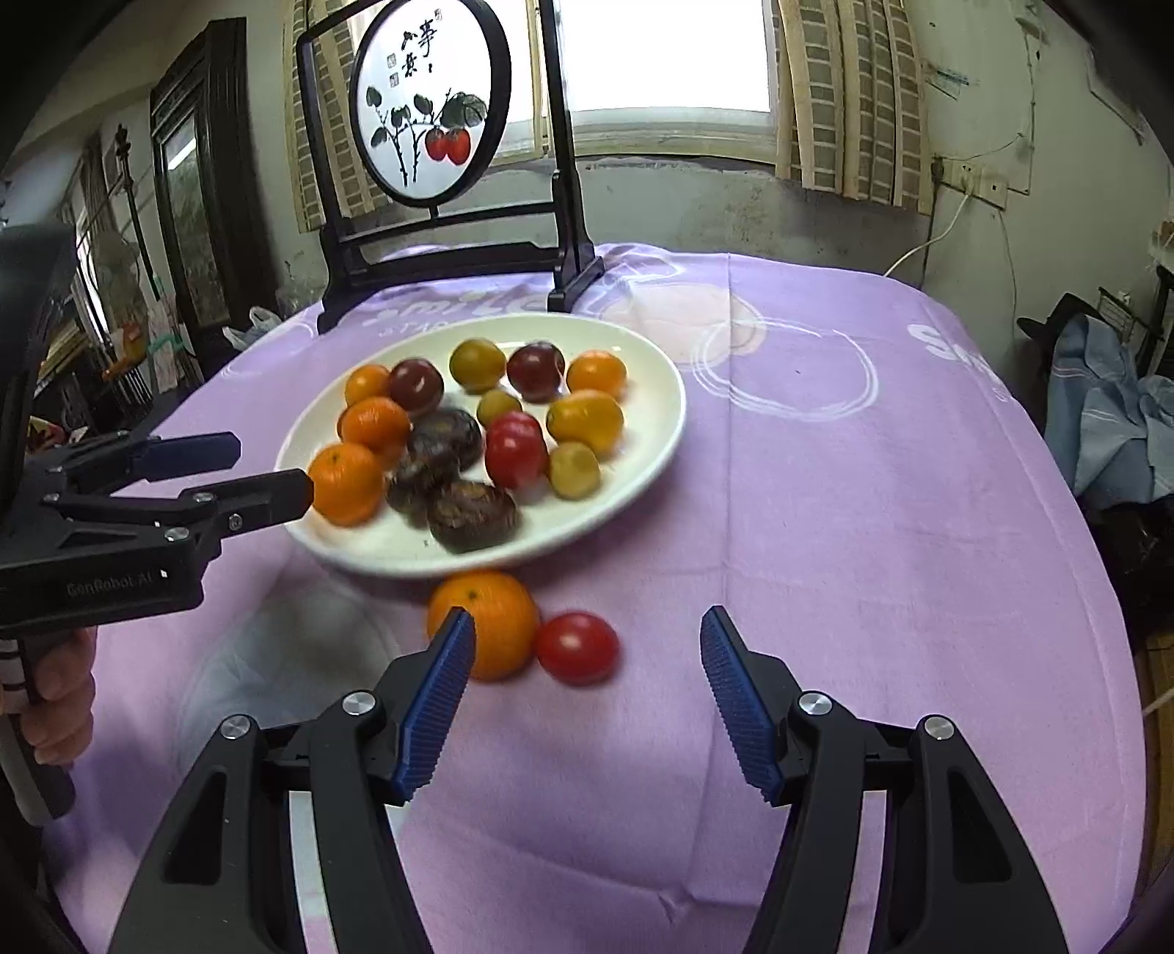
Suppose the fingers open to 50 mm. Is the red cherry tomato at (577, 647) too wide to slip between them? Return a boolean. false
which way does the red cherry tomato at (577, 647) need to move to get to the white plate at (385, 548)? left or right? left
